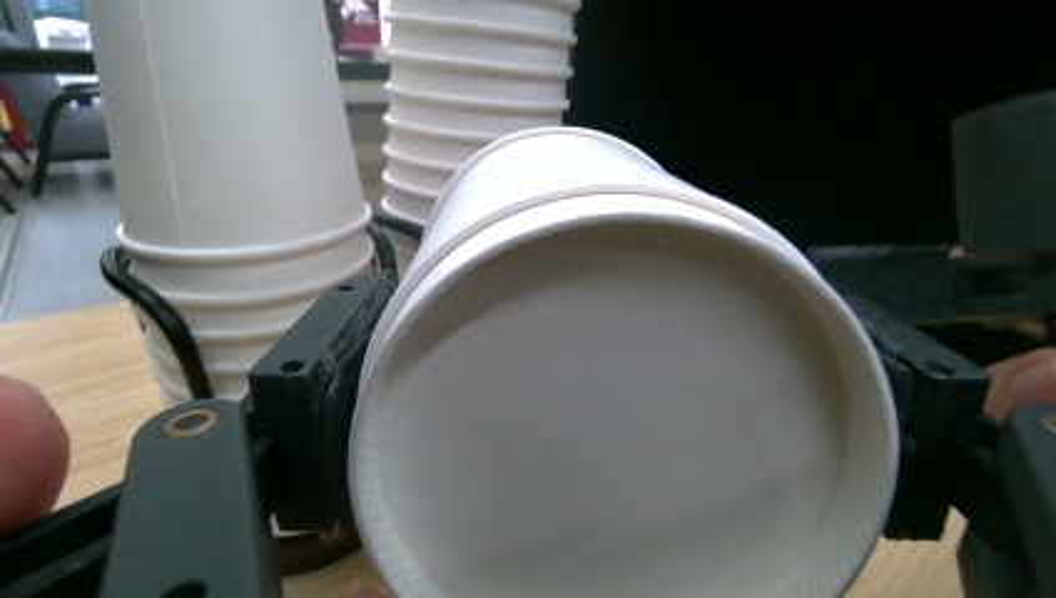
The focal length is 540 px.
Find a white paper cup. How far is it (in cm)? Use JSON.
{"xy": [626, 394], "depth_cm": 7.0}
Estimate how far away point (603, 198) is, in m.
0.066
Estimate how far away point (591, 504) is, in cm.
7.4
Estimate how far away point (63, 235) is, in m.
2.288
